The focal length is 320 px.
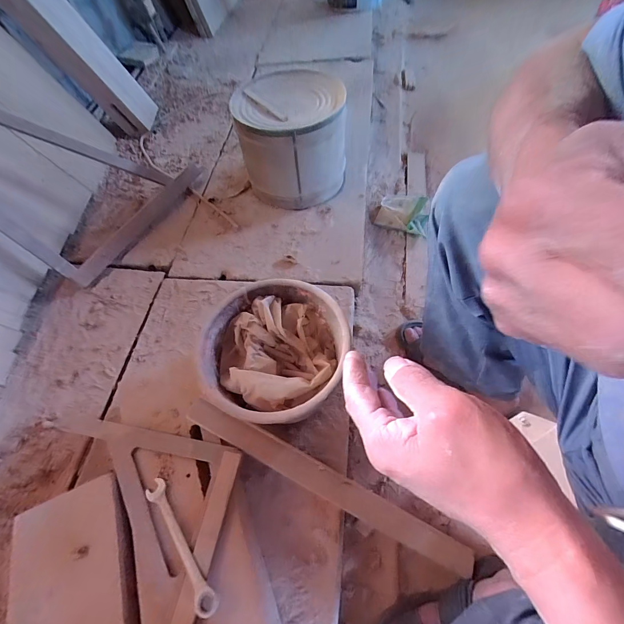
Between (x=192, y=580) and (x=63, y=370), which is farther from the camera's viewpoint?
(x=63, y=370)

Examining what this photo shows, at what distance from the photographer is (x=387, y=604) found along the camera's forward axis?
504 mm

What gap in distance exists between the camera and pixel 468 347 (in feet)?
1.776

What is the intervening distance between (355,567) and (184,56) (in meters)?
1.772

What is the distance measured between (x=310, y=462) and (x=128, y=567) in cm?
27.7

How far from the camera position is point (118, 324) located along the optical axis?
739 mm

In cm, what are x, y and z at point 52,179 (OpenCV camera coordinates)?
(-68.2, -35.0, 85.2)

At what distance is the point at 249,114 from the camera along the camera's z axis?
75.2 cm

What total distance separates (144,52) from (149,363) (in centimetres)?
138.8

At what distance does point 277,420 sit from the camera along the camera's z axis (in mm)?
433

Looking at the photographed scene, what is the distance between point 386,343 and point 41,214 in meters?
0.911

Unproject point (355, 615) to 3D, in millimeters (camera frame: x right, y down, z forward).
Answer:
(67, 468, 499)

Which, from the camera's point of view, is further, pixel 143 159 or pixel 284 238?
pixel 143 159

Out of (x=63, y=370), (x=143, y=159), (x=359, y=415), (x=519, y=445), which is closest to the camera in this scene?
(x=519, y=445)

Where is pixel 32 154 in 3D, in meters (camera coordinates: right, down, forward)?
(-0.696, -0.392, 0.806)

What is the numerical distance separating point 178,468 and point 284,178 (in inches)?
25.89

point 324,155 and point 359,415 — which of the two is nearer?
point 359,415

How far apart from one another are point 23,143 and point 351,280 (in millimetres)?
861

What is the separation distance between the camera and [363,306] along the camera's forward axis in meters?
0.790

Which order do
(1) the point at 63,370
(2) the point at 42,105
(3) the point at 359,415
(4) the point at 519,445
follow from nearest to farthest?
(4) the point at 519,445
(3) the point at 359,415
(1) the point at 63,370
(2) the point at 42,105

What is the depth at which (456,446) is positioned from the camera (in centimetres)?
16.2

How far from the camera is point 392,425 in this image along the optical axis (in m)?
0.196

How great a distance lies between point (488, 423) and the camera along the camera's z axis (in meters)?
0.162
